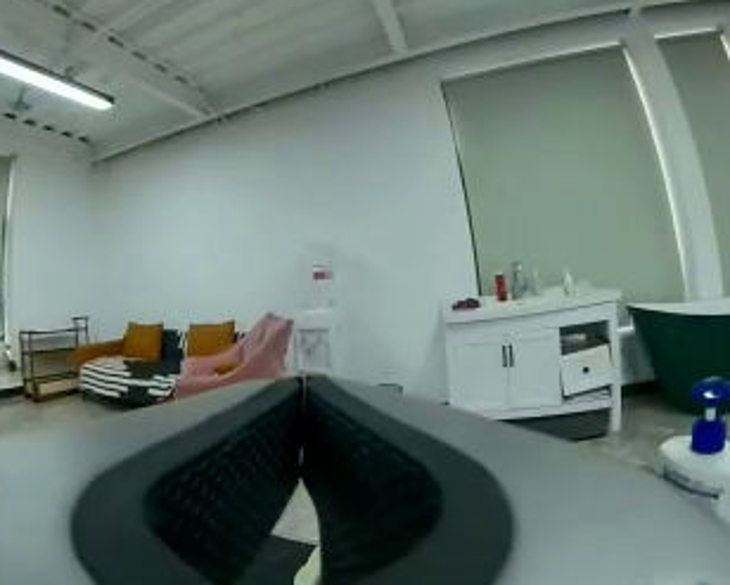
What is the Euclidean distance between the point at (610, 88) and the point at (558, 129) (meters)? 0.55m
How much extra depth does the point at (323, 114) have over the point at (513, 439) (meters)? 2.52m
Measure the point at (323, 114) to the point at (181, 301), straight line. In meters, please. 2.09m
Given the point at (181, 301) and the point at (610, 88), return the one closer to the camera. the point at (610, 88)
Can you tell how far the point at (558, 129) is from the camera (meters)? 2.27m
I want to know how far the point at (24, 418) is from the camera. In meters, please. 2.10m
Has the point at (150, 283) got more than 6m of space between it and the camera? no
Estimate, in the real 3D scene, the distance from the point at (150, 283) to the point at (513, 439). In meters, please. 3.69m
